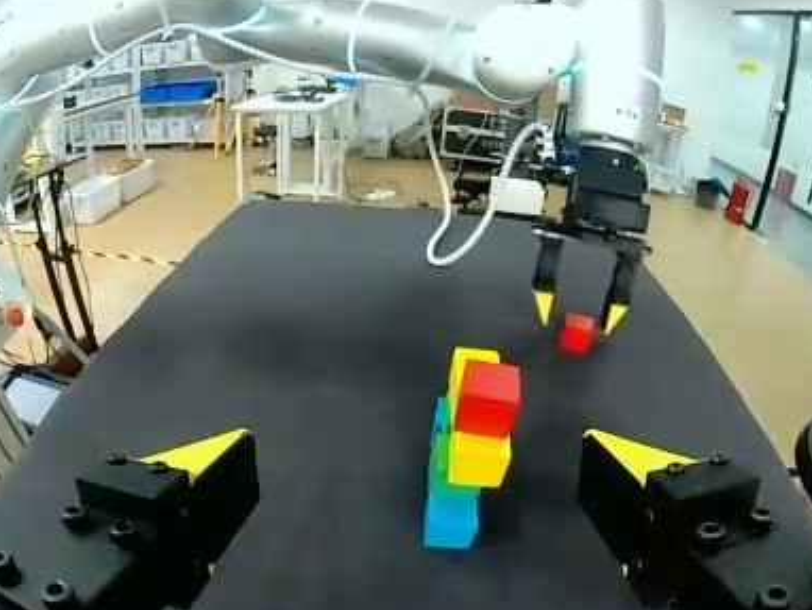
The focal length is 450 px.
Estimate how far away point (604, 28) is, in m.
0.377
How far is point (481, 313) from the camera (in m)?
0.505
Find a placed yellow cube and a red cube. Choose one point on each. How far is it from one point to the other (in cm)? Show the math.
Placed yellow cube: at (479, 460), depth ≈ 22.6 cm
Red cube: at (489, 392), depth ≈ 22.2 cm
Gap in the image plane ≈ 4.0 cm
Depth gap = 22.6 − 22.2 = 0.4 cm
Total distance = √(gap in the image plane² + depth gap²) = √(4.0² + 0.4²) = 4.0 cm
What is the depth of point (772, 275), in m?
2.711
